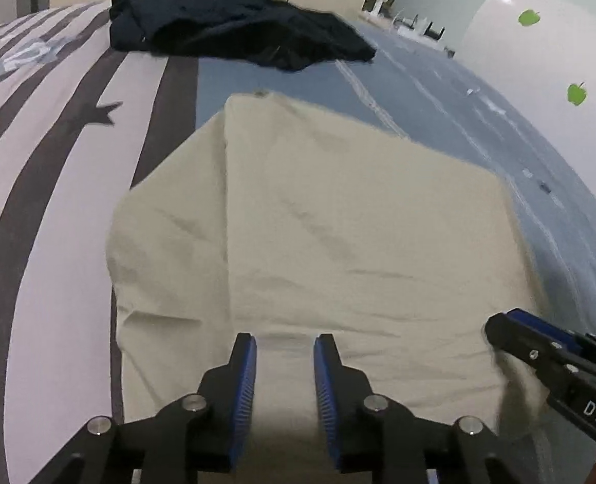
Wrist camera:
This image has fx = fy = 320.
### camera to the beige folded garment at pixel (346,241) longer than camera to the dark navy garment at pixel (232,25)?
no

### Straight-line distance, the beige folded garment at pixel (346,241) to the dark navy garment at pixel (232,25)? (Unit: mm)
~362 millimetres

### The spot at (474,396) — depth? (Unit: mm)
130 millimetres or so.

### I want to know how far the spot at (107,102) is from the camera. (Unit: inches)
The spot at (107,102) sits about 9.7 inches away.

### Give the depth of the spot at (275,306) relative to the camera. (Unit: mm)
It's 134 millimetres away.

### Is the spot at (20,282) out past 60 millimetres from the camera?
yes

